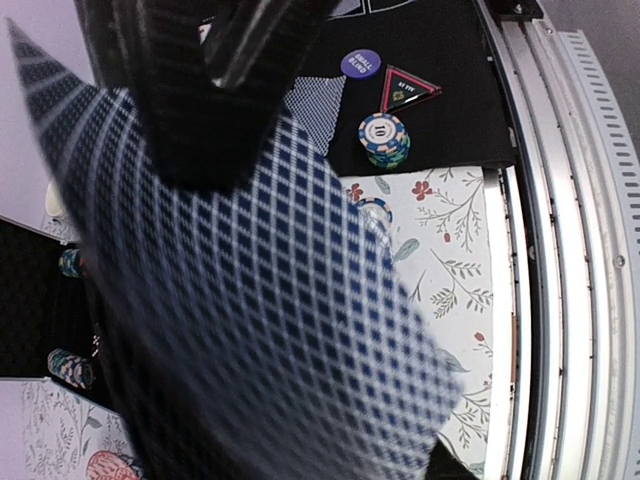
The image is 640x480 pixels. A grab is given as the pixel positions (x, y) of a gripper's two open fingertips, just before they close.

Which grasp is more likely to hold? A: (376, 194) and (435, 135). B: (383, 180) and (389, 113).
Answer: B

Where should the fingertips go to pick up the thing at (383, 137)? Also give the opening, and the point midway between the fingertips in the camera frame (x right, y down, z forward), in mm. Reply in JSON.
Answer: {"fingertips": [[353, 154], [419, 137]], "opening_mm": 64, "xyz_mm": [65, -84, 308]}

